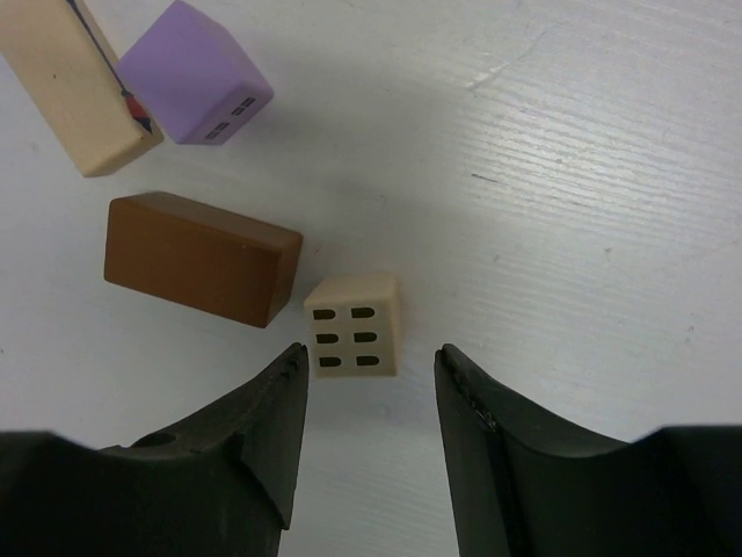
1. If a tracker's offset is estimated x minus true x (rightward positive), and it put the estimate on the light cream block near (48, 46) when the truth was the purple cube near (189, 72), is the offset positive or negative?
negative
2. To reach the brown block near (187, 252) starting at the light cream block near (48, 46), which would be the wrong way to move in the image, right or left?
left
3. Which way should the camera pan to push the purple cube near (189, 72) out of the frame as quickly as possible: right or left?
right
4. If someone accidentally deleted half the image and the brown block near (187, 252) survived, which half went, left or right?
right
